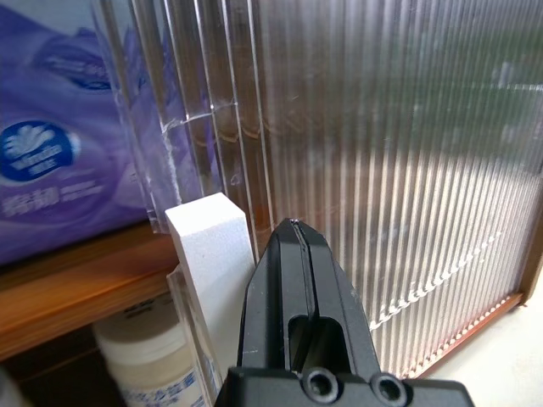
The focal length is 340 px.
1. Estimate depth: the white handle @ (208, 246). (Unit: cm)
8.6 cm
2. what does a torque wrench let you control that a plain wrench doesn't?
how tight the fastener gets
3. Is it the spot at pixel (329, 339) or the spot at pixel (181, 220) that's closer to the camera?
the spot at pixel (329, 339)
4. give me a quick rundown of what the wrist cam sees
A black gripper is next to a white block on the edge of a ribbed clear panel, with a purple package on a wooden shelf and a white tub below it.
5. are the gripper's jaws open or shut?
shut, or very nearly
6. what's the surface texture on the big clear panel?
It has straight parallel ribs running across it, like corrugated plastic.
